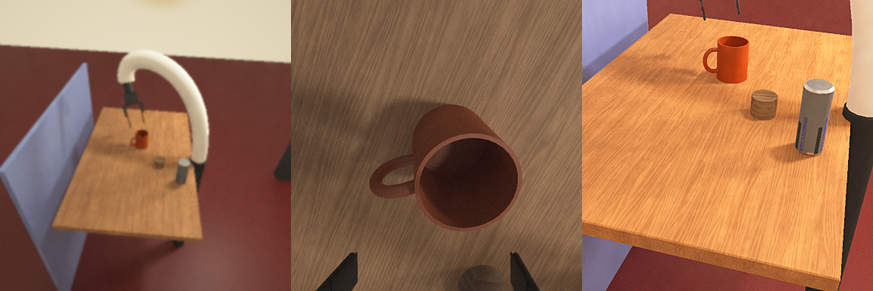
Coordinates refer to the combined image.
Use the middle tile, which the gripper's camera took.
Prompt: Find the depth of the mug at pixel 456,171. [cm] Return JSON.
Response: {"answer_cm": 28.3}

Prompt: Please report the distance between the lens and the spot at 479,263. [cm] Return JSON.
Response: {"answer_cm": 33.2}

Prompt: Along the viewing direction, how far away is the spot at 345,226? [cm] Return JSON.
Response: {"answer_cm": 29.6}

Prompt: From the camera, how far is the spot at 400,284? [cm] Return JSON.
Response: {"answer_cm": 33.0}

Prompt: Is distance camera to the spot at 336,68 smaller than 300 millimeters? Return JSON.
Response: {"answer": true}

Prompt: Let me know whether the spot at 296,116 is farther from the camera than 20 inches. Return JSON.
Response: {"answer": false}

